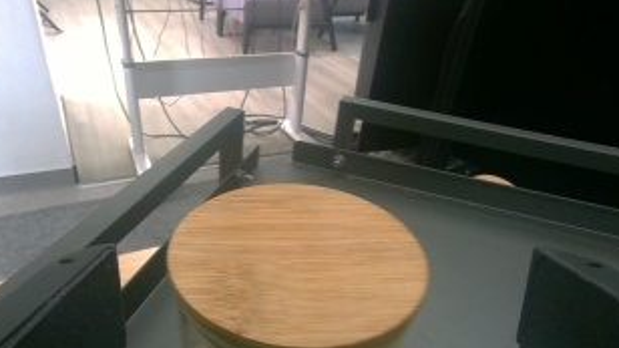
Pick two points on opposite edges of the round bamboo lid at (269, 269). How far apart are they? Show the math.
Actual size ≈ 5.7 cm
Endpoints: (169, 259), (427, 285)
Size in pixels = √((427 − 169)² + (285 − 259)²) = 259 px
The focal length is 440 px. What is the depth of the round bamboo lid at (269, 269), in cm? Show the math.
Distance from the camera = focal length × actual size / size in pixels = 440 × 5.7 / 259 = 9.7 cm
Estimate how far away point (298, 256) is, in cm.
9.9
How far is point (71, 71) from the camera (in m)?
2.600
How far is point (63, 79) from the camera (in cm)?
254.9
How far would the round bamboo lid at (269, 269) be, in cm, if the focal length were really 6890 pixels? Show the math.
Distance from the camera = focal length × actual size / size in pixels = 6890 × 5.7 / 259 = 151.6 cm
